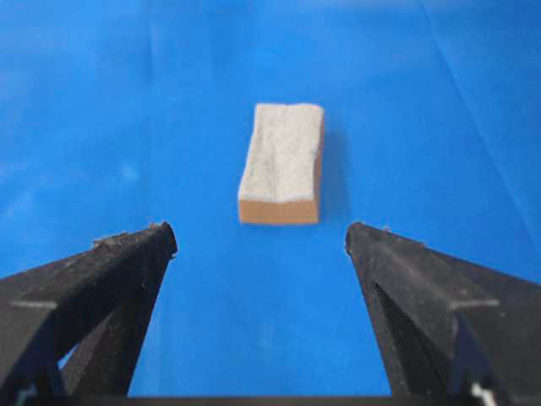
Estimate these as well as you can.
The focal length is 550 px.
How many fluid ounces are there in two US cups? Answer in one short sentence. Two US cups hold 16 US fluid ounces.
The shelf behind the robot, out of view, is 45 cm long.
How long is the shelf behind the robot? The shelf behind the robot is 45 cm long.
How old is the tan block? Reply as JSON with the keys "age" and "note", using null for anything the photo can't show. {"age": null, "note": "can't tell from the photo"}
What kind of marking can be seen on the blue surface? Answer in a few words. Faint, mostly straight lines
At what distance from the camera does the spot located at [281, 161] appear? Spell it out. forty-one centimetres
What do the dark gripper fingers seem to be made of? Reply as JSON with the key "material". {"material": "plastic or rubber"}
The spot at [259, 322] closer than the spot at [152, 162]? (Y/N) Y
